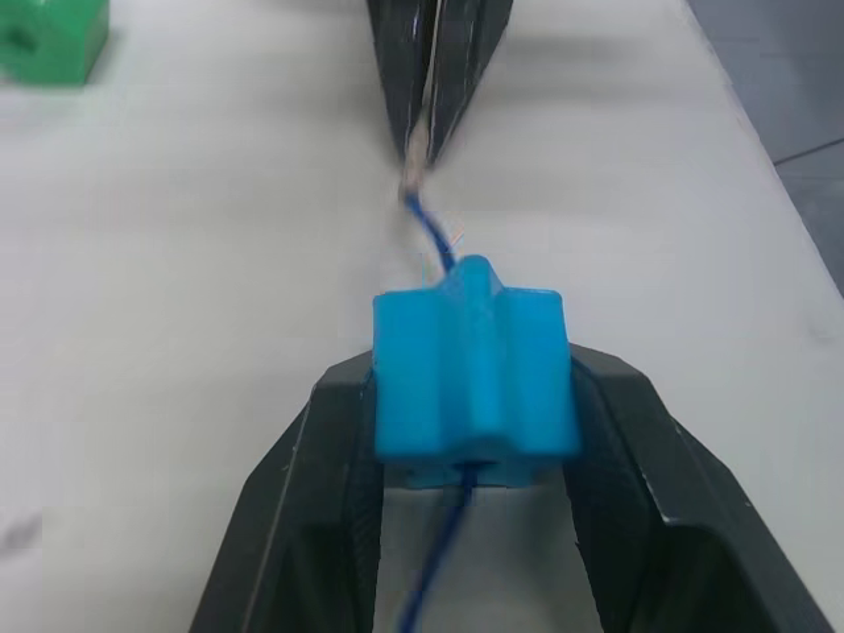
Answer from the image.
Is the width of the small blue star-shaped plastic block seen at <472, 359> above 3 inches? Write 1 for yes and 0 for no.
0
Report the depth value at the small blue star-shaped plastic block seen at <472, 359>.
3.0 inches
